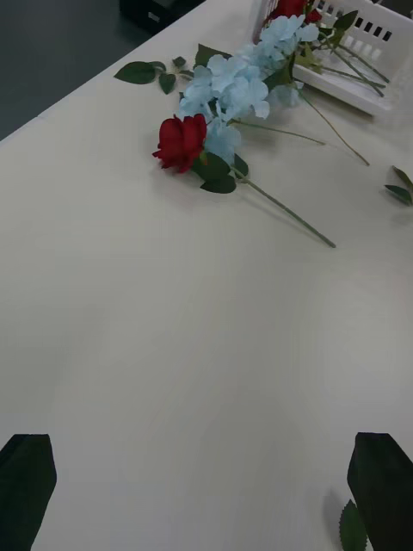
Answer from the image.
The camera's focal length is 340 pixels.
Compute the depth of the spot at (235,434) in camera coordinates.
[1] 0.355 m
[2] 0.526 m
1
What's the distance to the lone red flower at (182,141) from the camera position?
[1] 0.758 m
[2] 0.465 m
2
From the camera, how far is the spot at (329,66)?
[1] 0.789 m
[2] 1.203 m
1
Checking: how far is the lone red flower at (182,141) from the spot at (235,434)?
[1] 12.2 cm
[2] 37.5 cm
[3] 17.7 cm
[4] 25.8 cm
2
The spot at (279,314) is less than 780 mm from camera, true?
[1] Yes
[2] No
1
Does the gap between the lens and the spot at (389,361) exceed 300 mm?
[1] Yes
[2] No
1
